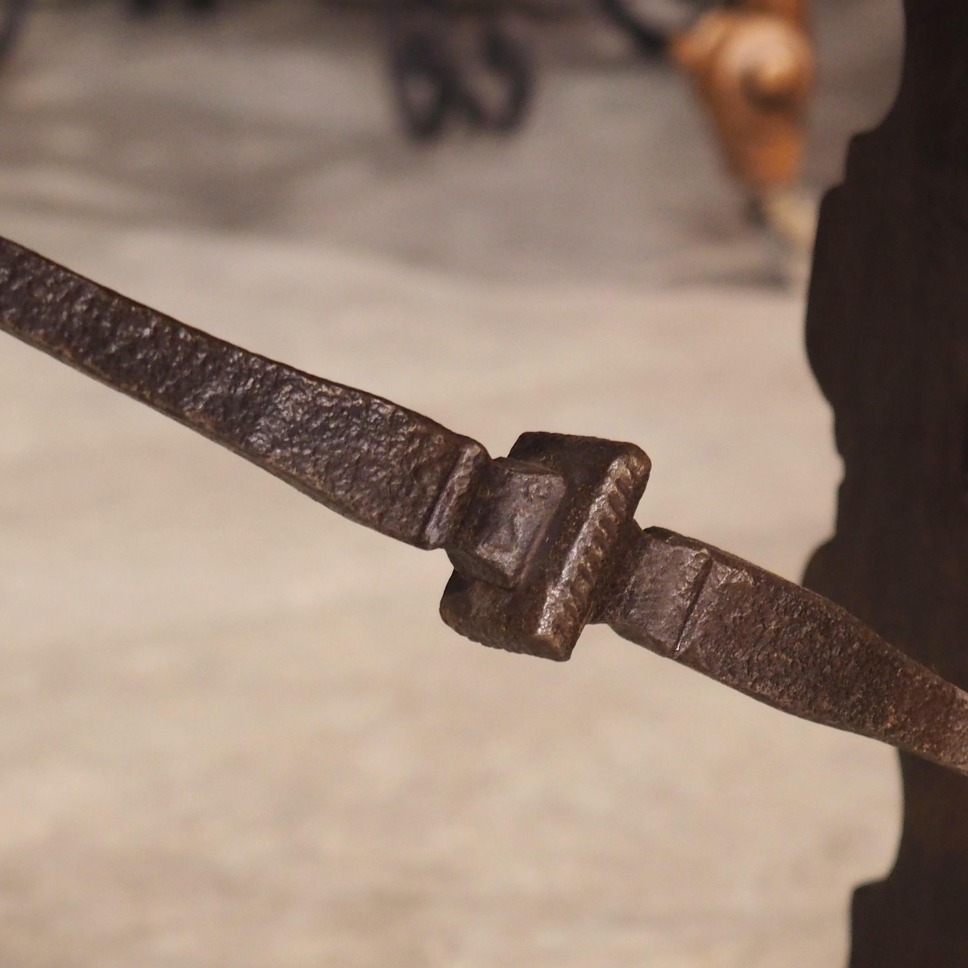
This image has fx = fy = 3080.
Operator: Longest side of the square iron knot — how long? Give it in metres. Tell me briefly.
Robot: 0.042m, roughly.
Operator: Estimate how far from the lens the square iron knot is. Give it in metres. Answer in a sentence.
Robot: The square iron knot sits about 0.542m away.
